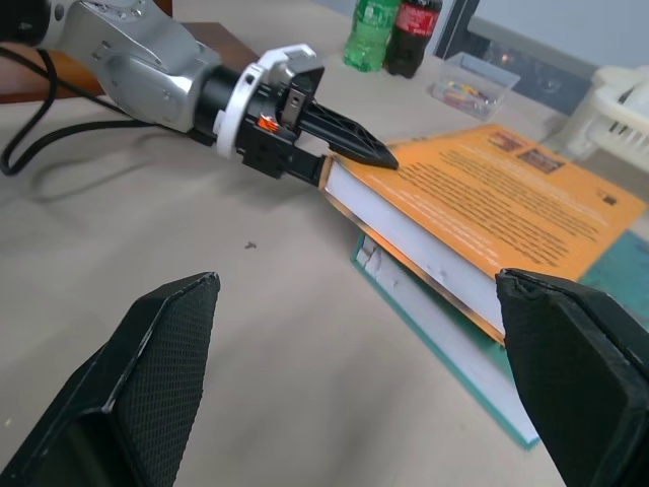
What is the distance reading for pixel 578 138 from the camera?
516 mm

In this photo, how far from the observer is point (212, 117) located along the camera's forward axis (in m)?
0.268

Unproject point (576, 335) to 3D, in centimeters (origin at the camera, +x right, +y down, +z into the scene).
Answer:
(4.4, 1.6, 6.8)

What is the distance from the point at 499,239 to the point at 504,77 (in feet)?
1.483

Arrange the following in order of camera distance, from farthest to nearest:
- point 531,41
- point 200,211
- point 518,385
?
point 531,41
point 200,211
point 518,385

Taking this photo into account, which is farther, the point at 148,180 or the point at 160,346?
the point at 148,180

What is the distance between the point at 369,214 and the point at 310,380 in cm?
11.1

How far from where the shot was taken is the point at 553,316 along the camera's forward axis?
0.075 meters

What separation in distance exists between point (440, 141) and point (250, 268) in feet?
0.622

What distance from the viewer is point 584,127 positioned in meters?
0.441

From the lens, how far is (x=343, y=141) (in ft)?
0.862

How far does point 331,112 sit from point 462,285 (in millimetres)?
143

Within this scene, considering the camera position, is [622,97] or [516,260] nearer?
[516,260]

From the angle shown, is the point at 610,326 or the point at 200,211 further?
the point at 200,211

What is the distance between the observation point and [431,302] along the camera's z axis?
259 mm

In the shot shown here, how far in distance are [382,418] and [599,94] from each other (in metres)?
0.420

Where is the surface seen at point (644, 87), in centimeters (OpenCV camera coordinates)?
(44.6, -20.8, 54.1)

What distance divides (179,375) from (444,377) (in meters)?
0.216

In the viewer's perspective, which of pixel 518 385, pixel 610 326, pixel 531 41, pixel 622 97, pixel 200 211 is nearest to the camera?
pixel 610 326

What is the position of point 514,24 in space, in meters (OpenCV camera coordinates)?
(0.386, -0.424, 0.780)

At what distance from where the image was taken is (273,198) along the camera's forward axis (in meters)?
0.340

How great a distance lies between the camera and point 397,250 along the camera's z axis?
0.254 m

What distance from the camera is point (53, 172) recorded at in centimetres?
30.4
